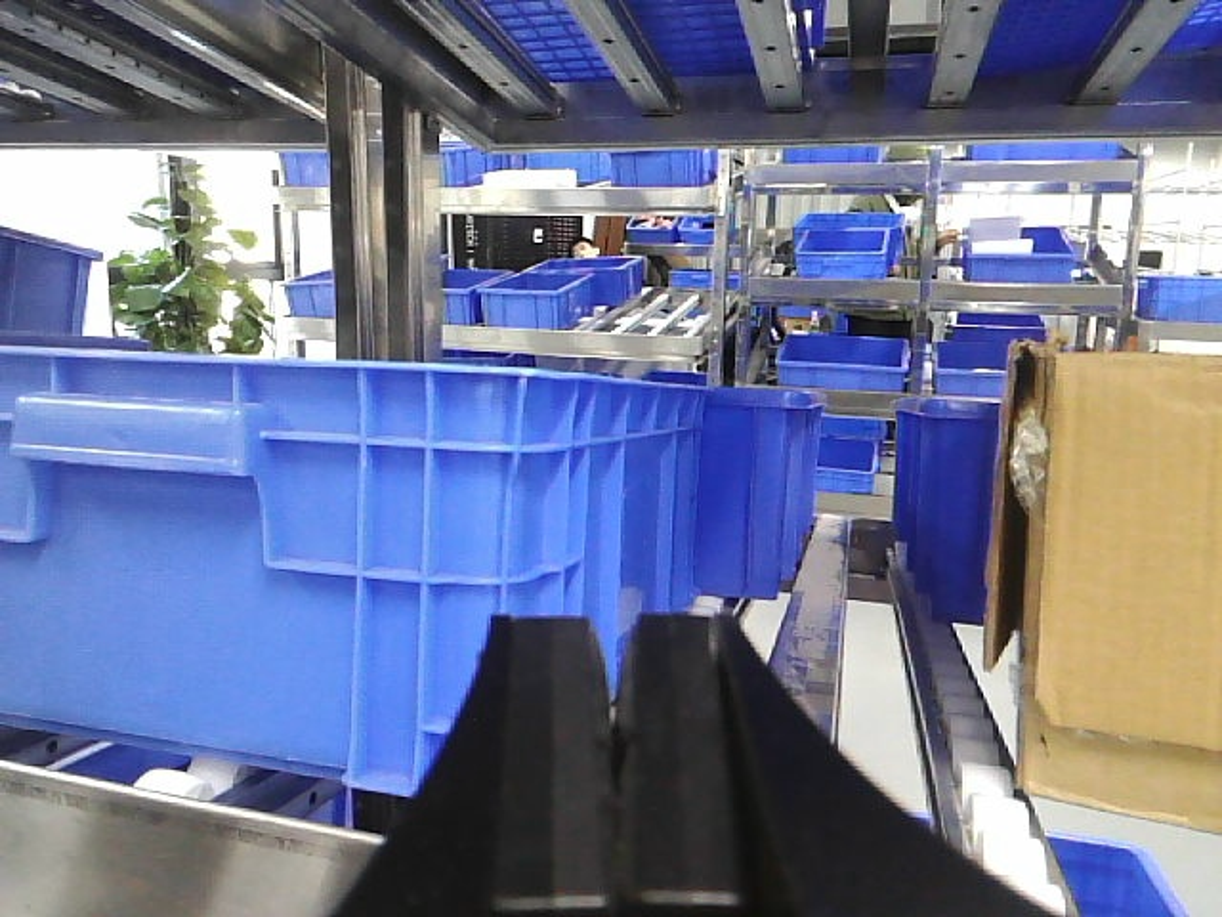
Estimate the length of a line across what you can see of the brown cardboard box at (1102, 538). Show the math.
True size ≈ 19.0 cm
Edges: (1102, 352), (1102, 807)
Apparent size = 807 − 352 = 455 px
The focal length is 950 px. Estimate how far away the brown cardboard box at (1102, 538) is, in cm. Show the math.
Distance = focal length × true size / apparent size = 950 × 19.0 / 455 = 39.7 cm
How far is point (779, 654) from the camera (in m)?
0.527
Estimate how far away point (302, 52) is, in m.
1.011
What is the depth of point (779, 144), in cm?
109.5
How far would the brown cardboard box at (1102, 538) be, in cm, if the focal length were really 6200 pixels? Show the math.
Distance = focal length × true size / apparent size = 6200 × 19.0 / 455 = 258.9 cm
